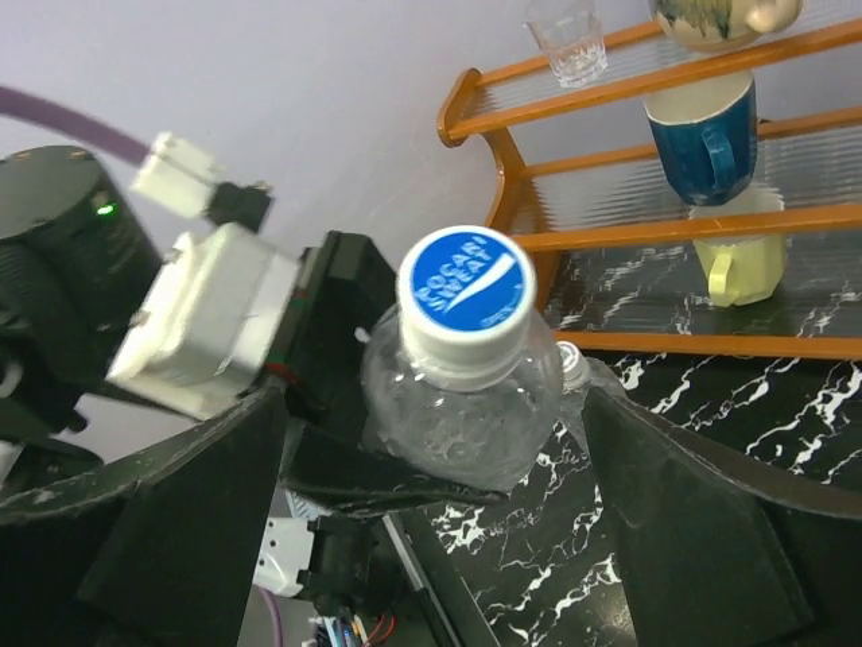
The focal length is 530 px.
The bottle @ (462, 367) closer than 2cm to the fingertips?
No.
What's the horizontal offset of the white cap @ (465, 293) from the tool tip in this view? Measure in centimetres.
0.8cm right, roughly.
